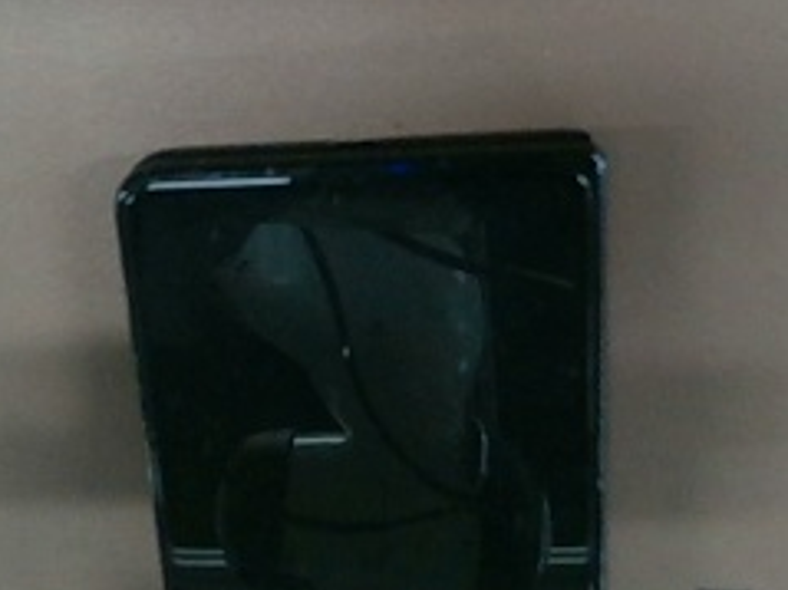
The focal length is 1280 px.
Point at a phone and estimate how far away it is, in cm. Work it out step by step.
Pixel: (364, 318)
Edges: (159, 537), (601, 537)
Size in the image = 601 − 159 = 442 px
Physical size ≈ 7.0 cm
Depth = focal length × physical size ÷ size in the image = 1280 × 7.0 ÷ 442 = 20.3 cm
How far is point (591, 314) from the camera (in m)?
0.19
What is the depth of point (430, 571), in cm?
20.2
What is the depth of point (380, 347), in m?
0.19
